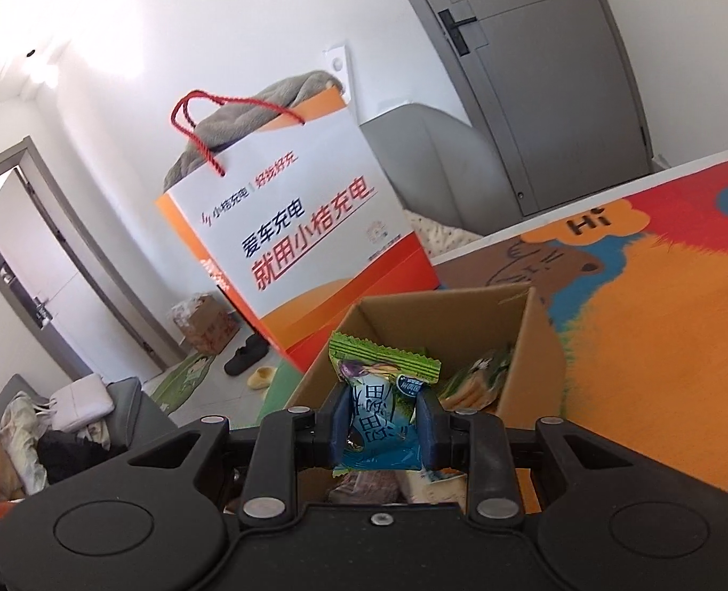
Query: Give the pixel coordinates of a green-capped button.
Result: The camera can't see the green-capped button from here.
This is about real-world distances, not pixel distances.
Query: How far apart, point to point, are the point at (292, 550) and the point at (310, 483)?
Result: It's about 24.5 cm.
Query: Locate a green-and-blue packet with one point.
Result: (382, 410)
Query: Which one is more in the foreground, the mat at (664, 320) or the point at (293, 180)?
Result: The mat at (664, 320), I think.
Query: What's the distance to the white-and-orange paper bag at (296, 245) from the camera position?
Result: I'd estimate 38.9 cm.
